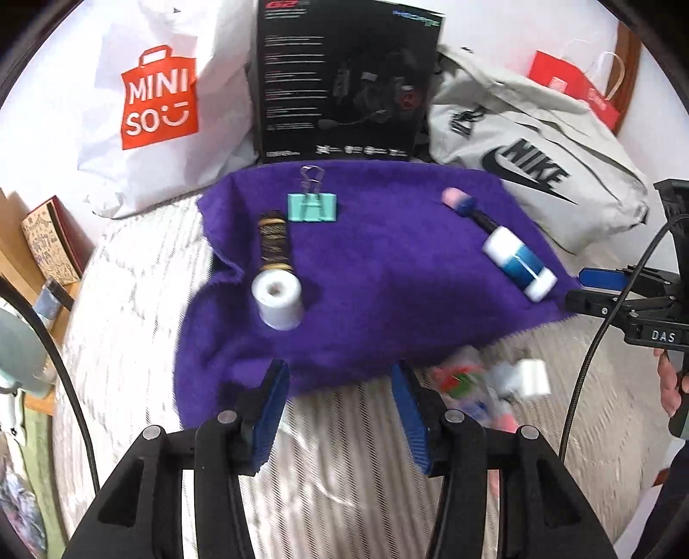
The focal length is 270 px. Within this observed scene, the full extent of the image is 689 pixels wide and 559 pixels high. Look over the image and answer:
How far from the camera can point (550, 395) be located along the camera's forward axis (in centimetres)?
16.9

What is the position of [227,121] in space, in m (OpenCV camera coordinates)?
(-0.123, -0.192, 0.221)

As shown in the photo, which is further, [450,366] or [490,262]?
[490,262]

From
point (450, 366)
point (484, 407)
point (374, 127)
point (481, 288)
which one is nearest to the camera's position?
point (484, 407)

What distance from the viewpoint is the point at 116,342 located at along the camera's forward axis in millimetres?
167

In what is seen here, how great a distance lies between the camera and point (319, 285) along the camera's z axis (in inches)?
8.16

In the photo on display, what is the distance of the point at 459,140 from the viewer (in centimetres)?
29.1

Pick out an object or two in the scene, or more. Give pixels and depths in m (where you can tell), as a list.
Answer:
- pink cap (467, 207): 0.269 m
- grey spool (278, 299): 0.163 m
- white Miniso bag (159, 103)
- plastic water bottle (487, 383)
- grey Nike bag (529, 164): 0.244 m
- blue-and-white cylinder (519, 262): 0.207 m

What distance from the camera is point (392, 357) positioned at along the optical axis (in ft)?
0.493

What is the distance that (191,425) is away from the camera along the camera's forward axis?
0.113 metres

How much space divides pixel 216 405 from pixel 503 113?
445 mm

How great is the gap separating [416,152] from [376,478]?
42.8 cm

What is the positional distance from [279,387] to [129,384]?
0.155 meters

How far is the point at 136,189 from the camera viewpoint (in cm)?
21.5

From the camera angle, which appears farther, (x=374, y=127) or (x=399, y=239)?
(x=374, y=127)

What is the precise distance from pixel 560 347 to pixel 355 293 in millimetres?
219

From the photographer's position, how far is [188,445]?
0.215 ft

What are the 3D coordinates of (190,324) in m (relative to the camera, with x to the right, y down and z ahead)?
(-0.088, 0.016, 0.137)
